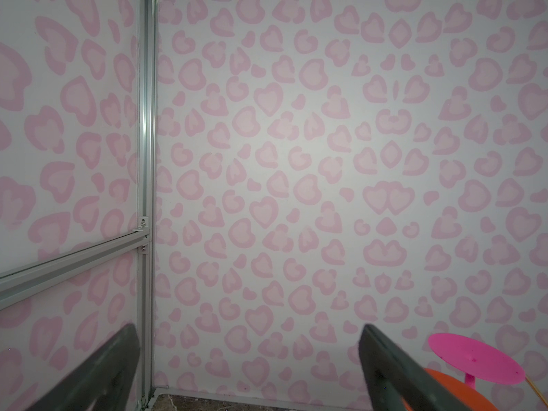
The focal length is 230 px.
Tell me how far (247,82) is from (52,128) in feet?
1.35

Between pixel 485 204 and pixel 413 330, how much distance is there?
0.33 metres

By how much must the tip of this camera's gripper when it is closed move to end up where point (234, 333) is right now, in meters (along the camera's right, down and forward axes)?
(-0.095, 0.265, 0.507)

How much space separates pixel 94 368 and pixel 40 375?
1.410 ft

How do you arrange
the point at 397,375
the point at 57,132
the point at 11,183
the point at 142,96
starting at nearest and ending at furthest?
the point at 397,375
the point at 11,183
the point at 57,132
the point at 142,96

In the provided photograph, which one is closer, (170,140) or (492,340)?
(170,140)

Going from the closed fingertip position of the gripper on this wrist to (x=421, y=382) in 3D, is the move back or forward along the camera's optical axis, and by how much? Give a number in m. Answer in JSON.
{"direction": "back", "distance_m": 0.024}

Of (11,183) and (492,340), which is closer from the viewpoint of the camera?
(11,183)

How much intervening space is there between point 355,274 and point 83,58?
70.9 centimetres

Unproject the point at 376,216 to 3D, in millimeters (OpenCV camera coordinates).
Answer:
(249, 27, 605)

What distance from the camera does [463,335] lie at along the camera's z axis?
0.62 m

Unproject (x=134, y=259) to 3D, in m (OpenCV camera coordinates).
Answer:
(-0.348, 0.125, 0.533)

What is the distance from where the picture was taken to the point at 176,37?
54.7cm

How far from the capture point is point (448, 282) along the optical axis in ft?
2.02

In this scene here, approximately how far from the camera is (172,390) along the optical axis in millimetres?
587

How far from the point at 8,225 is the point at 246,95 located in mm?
502

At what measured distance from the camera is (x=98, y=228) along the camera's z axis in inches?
16.11

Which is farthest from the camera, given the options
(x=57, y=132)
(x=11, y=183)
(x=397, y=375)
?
(x=57, y=132)

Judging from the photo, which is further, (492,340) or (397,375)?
(492,340)

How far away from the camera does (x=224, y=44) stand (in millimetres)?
559

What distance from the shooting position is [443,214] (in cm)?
61.1

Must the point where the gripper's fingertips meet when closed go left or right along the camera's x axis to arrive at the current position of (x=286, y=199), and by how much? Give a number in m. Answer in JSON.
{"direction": "right", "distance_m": 0.040}

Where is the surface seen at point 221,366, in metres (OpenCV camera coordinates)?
(-0.145, 0.404, 0.603)

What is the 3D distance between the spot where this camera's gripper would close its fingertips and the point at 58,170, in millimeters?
411

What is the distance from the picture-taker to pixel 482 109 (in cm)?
60.2

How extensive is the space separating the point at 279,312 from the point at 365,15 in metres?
0.71

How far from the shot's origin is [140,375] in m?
0.56
